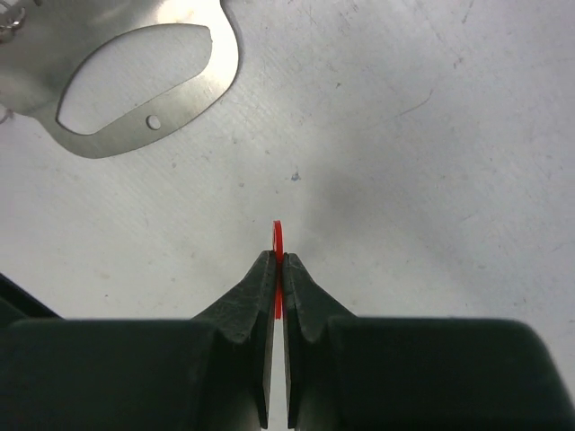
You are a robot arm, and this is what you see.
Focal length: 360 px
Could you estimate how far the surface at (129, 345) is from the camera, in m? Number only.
0.032
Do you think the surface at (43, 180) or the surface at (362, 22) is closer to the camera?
surface at (362, 22)
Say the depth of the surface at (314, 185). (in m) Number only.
0.191
